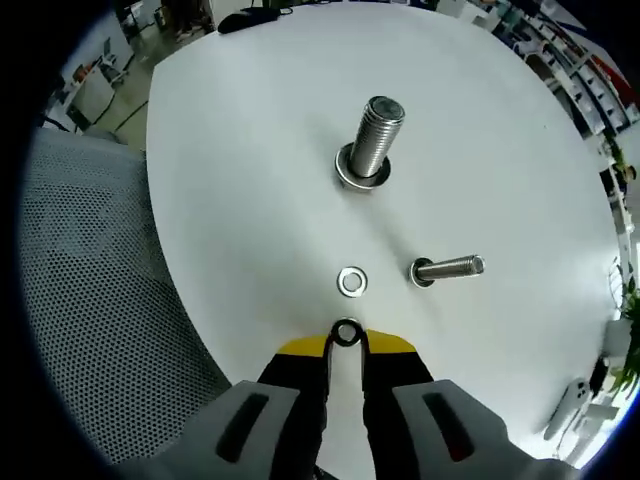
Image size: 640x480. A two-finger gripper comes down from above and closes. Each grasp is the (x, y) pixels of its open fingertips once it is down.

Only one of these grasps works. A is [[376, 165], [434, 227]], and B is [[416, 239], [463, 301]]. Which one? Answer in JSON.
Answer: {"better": "B", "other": "misses"}

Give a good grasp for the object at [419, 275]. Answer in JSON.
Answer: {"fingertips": [[438, 242], [443, 298]]}

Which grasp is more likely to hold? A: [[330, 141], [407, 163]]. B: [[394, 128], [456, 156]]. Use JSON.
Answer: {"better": "A", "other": "finger_hits_object"}

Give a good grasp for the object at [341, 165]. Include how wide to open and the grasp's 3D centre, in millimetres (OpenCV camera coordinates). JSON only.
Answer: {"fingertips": [[328, 121], [415, 170]], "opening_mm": 58, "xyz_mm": [21, -54, 110]}

